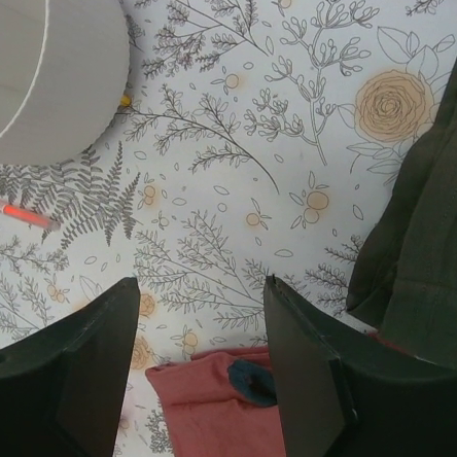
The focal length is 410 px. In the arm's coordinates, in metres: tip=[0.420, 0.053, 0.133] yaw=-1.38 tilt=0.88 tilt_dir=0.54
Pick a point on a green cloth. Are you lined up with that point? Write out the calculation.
Green cloth: pixel (443, 280)
Where the gripper would land, going straight down: (273, 253)
Offset right in the image: about 0.090 m
Offset up in the image: about -0.006 m
Image right, in the arm's axes = (cos(yaw), sin(yaw)) = (cos(-1.38), sin(-1.38)) = (0.190, -0.982)
Image up, in the arm's axes = (-sin(yaw), cos(yaw)) = (0.982, 0.190)
Move = offset right * image right + offset up * image up = 0.090 * (0.190, -0.982) + (-0.006) * (0.982, 0.190) = (0.011, -0.090) m
New position = tip + move = (0.420, 0.053) + (0.011, -0.090) = (0.431, -0.037) m
Length of the move = sqrt(0.011^2 + (-0.090)^2) = 0.091 m
Lined up (within 0.02 m)? 0.091 >= 0.02, so no
